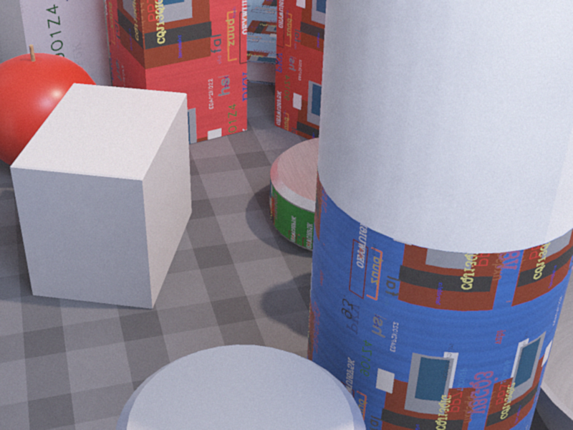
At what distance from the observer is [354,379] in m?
0.300

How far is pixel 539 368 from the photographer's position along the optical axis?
0.302 m

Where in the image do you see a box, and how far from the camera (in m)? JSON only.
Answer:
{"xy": [105, 194], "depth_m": 0.427}

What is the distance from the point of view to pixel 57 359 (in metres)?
0.433

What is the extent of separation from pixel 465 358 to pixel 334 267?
5.0 centimetres

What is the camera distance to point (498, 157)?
0.776 ft

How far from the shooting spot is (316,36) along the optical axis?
569mm

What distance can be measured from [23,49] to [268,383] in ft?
1.358

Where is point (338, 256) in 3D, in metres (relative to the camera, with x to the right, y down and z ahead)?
(0.016, 0.013, 0.281)

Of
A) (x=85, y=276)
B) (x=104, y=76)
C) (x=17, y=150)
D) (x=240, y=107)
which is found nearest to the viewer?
(x=85, y=276)

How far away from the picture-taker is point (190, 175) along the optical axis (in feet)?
1.880

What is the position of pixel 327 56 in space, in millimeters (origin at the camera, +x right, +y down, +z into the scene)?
(12, -46, 259)

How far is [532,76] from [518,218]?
0.044 metres

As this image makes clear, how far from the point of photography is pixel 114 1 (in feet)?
1.899

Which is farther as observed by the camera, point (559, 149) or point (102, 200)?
point (102, 200)

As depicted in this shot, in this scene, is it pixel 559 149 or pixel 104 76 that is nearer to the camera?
pixel 559 149

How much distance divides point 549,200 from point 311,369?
0.089 meters

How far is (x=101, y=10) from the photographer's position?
0.636 m
